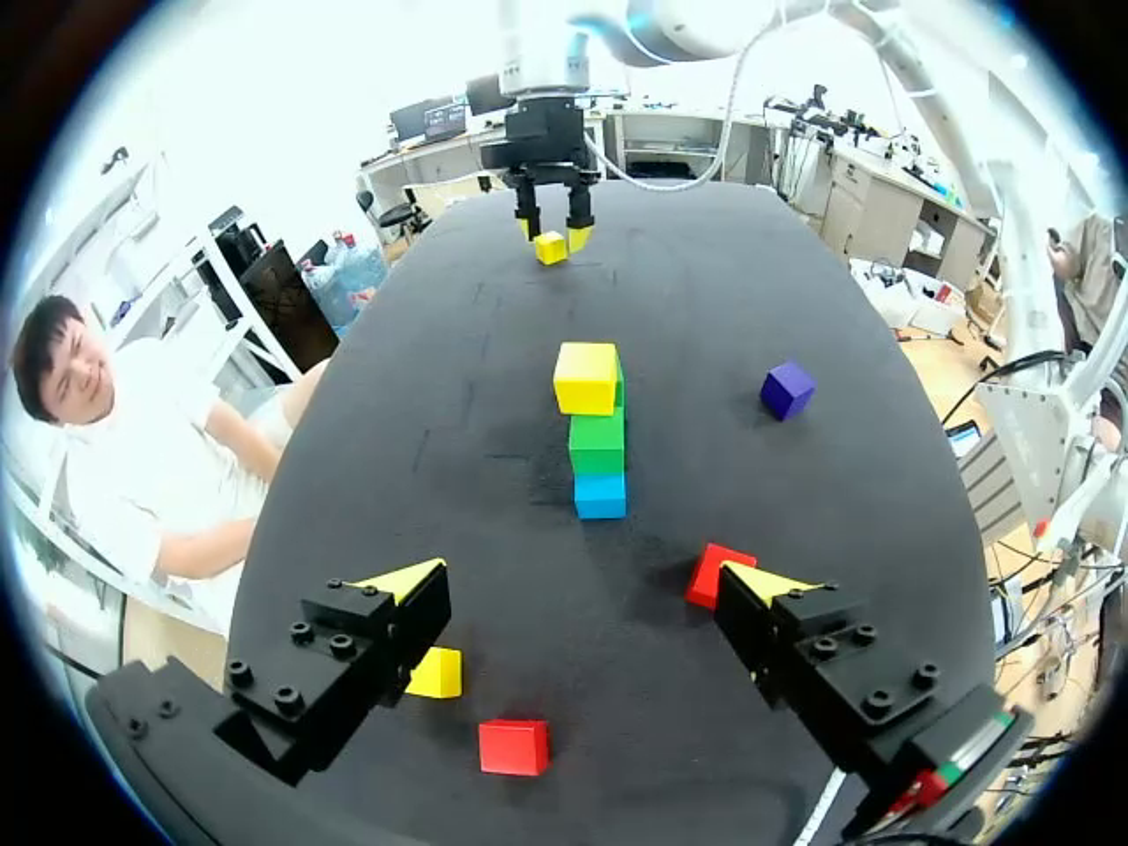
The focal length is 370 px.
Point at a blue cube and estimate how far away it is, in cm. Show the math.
Location: (601, 494)
Opposite edges: (575, 496), (624, 496)
Size in pixels = 624 - 575 = 49 px
Real size: about 2.9 cm
Depth = focal length * real size / size in pixels = 370 * 2.9 / 49 = 21.9 cm
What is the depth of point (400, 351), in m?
0.365
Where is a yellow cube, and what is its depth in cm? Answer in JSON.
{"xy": [586, 378], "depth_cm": 19.1}
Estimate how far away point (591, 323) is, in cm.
35.4
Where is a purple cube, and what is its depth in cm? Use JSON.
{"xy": [788, 386], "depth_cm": 24.7}
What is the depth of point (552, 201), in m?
0.575
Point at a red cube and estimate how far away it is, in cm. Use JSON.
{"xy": [512, 744], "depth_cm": 13.7}
